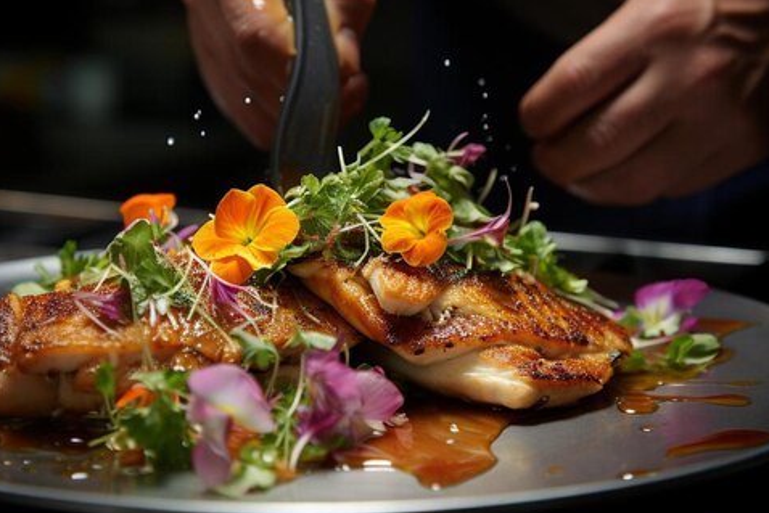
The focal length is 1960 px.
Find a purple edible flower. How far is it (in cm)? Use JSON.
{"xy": [221, 415], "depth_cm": 49.9}
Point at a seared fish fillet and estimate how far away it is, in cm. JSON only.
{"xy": [87, 338], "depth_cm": 53.9}
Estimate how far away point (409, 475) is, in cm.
50.5
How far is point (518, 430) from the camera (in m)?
0.545
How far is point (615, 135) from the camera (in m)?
0.713
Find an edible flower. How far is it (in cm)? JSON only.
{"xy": [343, 401], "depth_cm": 51.8}
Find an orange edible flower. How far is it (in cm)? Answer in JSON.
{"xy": [246, 233], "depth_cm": 56.2}
